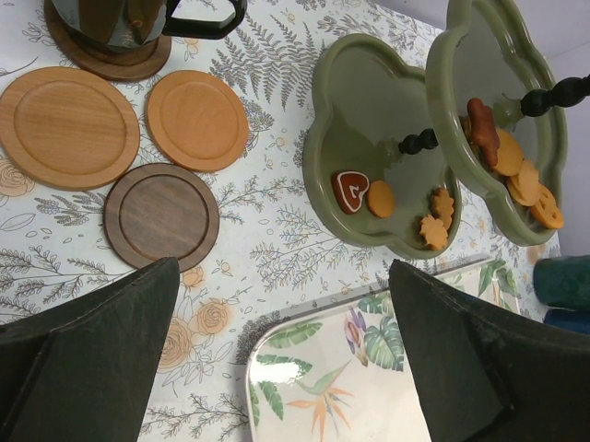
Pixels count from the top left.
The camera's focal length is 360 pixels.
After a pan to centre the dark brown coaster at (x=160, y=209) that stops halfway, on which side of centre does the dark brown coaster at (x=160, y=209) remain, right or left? left
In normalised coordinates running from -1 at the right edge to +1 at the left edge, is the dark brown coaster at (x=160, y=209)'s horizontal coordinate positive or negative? positive
